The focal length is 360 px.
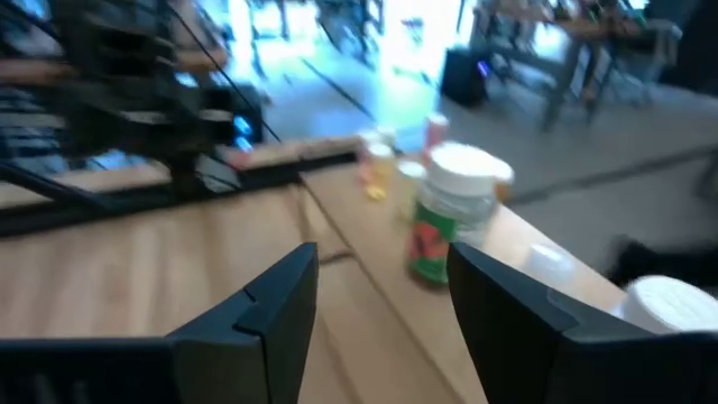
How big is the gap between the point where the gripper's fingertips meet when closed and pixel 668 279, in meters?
0.196

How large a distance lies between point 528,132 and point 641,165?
796 mm

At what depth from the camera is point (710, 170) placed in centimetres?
231.7

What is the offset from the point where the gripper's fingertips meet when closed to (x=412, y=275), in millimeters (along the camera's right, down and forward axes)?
(39, 50, 215)

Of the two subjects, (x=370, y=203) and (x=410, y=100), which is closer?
(x=370, y=203)

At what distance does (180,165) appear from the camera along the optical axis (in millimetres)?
605

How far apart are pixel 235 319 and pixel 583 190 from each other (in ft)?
8.672

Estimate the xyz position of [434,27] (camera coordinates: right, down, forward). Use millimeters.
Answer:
(1011, -2212, 4689)

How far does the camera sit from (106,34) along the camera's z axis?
30.8 centimetres

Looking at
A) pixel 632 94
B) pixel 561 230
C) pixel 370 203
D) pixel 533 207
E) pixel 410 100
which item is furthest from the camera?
pixel 632 94

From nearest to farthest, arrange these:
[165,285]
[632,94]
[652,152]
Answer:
[165,285] < [652,152] < [632,94]

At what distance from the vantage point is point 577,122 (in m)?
3.168

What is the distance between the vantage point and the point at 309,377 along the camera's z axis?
1.284 feet

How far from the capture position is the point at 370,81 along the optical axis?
3.874 m

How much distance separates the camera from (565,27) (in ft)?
9.049

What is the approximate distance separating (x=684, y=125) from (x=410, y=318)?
4.215 meters

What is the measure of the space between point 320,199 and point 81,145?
0.225 meters

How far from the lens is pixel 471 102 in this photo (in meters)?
3.409

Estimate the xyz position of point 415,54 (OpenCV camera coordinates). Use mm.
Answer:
(750, -1829, 4614)

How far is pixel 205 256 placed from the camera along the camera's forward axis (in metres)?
0.535

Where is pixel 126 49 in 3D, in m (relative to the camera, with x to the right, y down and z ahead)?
(-0.207, -0.133, 0.323)

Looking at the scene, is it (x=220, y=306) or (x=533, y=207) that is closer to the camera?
(x=220, y=306)

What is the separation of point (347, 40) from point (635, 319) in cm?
498.3

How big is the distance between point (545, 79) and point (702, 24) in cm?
151.4

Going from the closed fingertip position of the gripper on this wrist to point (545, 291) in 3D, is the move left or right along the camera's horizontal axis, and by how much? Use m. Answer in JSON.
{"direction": "right", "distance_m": 0.028}

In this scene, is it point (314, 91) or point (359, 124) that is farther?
point (314, 91)

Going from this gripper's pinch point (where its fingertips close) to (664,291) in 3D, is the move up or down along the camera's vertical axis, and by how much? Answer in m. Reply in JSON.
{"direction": "down", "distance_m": 0.033}
